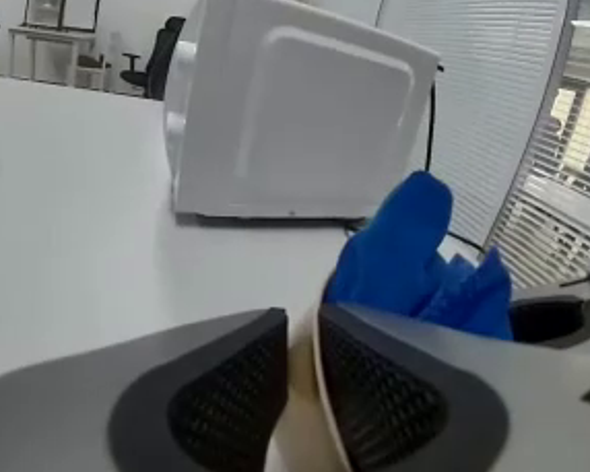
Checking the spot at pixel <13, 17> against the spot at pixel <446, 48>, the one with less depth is the spot at pixel <446, 48>.
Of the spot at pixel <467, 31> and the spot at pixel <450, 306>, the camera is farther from the spot at pixel <467, 31>.
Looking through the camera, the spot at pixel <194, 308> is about 24 centimetres away.
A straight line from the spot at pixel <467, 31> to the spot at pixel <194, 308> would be 128 centimetres long.
